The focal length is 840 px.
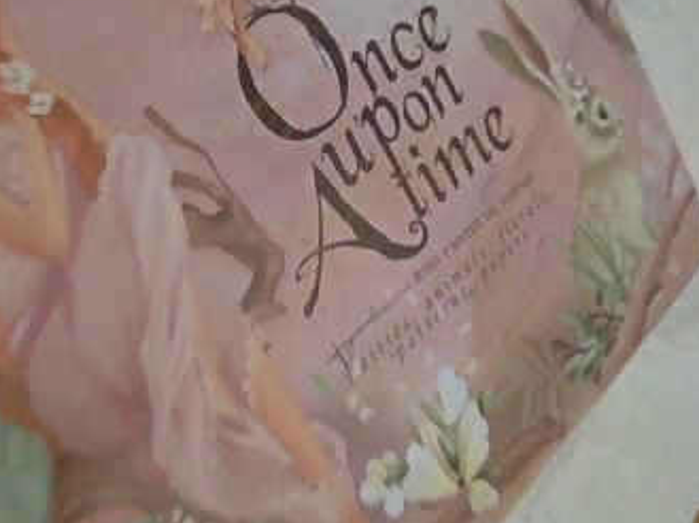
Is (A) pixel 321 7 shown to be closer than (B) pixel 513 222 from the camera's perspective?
Yes

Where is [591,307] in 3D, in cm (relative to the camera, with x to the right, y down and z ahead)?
(6.1, 1.2, 21.4)

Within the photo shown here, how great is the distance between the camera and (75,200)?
135 mm

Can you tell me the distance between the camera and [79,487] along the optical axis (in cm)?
13.2

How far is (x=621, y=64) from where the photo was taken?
230mm

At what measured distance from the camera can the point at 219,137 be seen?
0.503 feet

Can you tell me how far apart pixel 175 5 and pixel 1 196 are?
4.8 centimetres

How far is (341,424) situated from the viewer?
0.17 meters

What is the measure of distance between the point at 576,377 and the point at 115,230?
0.402 feet

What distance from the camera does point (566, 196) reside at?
211 millimetres

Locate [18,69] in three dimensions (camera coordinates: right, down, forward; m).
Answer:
(-0.053, -0.031, 0.131)

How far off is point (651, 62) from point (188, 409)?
323 mm

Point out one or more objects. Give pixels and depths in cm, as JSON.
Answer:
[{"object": "pink illustrated tin", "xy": [188, 217], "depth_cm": 14.8}]

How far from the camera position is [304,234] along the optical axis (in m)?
0.16

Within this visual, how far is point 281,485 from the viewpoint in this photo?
156 millimetres

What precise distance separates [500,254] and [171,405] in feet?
0.29

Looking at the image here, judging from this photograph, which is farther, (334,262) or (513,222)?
(513,222)

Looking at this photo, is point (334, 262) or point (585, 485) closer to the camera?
point (334, 262)
